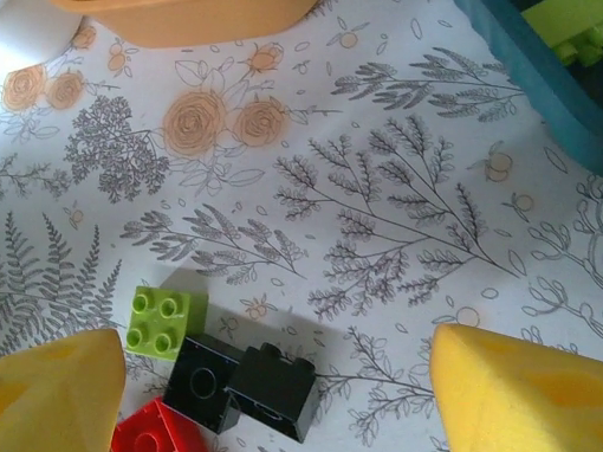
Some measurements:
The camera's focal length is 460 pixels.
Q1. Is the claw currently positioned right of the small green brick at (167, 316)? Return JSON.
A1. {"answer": true}

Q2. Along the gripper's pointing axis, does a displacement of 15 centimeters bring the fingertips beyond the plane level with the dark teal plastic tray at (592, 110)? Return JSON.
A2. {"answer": true}

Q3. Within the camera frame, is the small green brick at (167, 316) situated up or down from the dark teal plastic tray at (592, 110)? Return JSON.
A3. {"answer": "down"}

